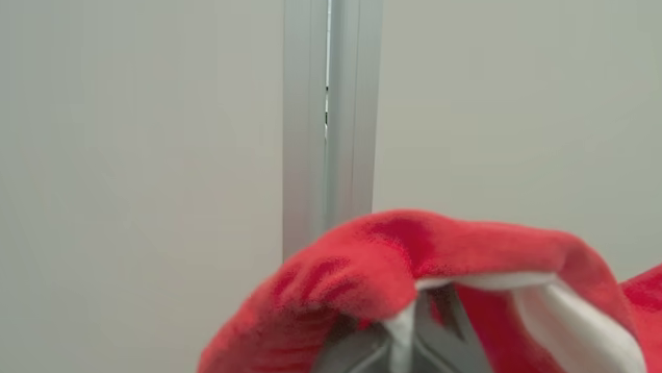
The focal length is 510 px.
<question>which is deeper the point at (372, 187) or the point at (558, 171)
Tell me briefly.</question>
<answer>The point at (558, 171) is deeper.</answer>
<question>From the camera, how far is the point at (0, 289)? No need to be exact. Tell me briefly.</question>
<answer>It's about 12 in away.</answer>
<question>What depth would a depth sensor at the camera report for the point at (532, 92)? No need to be exact. Tell me briefly.</question>
<answer>Roughly 16 in from the viewpoint.</answer>
<question>how far apart the point at (372, 187) and the point at (558, 171)
No need to be exact. Tell me briefly.</question>
<answer>Somewhere around 7 in.</answer>
<question>Looking at this photo, what's the depth of the point at (162, 67)? No need to be exact. Tell me briefly.</question>
<answer>About 13 in from the camera.</answer>
<question>Is the point at (145, 197) nearer the camera than the point at (564, 210), or is it the reverse? Tell me briefly.</question>
<answer>Going with the point at (145, 197).</answer>
<question>what's the real distance the point at (162, 67) to the point at (564, 210)
No need to be exact. Tell me briefly.</question>
<answer>approx 14 in</answer>
<question>How far would I have to move to get from the point at (145, 197) to the point at (0, 289) in a straight line? No need to be exact. Tell me briefly.</question>
<answer>Looks like 4 in.</answer>
